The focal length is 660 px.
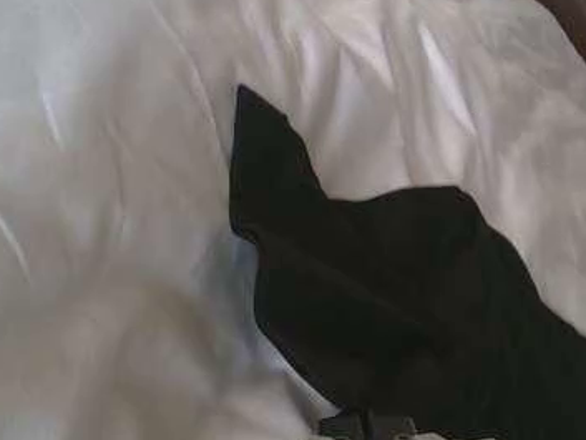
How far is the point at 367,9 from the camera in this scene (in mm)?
542

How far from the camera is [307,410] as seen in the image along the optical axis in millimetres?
256

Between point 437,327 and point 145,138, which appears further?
point 437,327

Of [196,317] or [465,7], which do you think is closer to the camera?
[196,317]

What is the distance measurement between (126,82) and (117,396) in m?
0.107

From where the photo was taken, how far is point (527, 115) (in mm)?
790

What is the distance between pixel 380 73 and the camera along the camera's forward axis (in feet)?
1.495

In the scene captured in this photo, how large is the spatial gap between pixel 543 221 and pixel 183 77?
1.330 feet

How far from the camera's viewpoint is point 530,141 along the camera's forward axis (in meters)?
0.695

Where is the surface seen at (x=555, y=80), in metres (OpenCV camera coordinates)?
(0.449, -0.238, 1.122)

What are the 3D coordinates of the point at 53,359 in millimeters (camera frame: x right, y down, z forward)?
(-62, 36, 171)

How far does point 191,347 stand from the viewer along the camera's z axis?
226 mm

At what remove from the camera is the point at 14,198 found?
0.175m

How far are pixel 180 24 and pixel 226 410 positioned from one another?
0.155 m

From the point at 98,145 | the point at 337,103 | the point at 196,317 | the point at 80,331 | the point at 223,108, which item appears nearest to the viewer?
the point at 80,331

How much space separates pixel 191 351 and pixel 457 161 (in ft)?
1.058

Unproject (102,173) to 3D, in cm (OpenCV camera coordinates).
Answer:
(-5.8, -1.4, 20.6)

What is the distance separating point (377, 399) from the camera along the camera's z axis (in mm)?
281

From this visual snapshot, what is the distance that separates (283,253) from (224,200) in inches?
1.27

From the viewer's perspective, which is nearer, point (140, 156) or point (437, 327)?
point (140, 156)

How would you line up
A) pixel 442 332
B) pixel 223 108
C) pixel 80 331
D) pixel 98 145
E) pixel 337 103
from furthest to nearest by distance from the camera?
pixel 337 103
pixel 442 332
pixel 223 108
pixel 98 145
pixel 80 331

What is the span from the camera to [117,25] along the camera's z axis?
240 millimetres

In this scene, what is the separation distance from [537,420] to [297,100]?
0.236 meters
